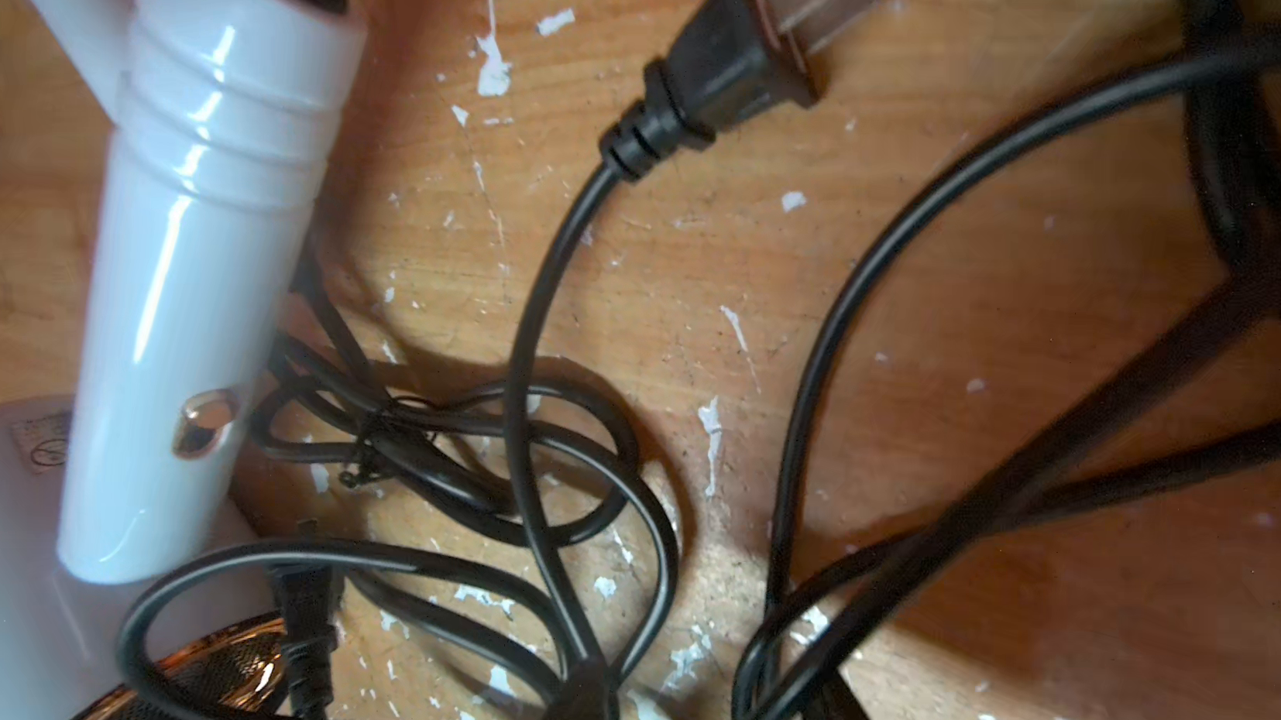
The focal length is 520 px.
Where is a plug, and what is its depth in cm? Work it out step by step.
Pixel: (733, 66)
Opposite edges: (686, 23), (813, 102)
Size in the image = √((813 − 686)² + (102 − 23)²) = 150 px
True size ≈ 2.5 cm
Distance from the camera = focal length × true size ÷ size in the image = 520 × 2.5 ÷ 150 = 8.7 cm
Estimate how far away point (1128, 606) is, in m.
0.090
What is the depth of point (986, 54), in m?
0.087
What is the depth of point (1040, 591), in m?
0.095
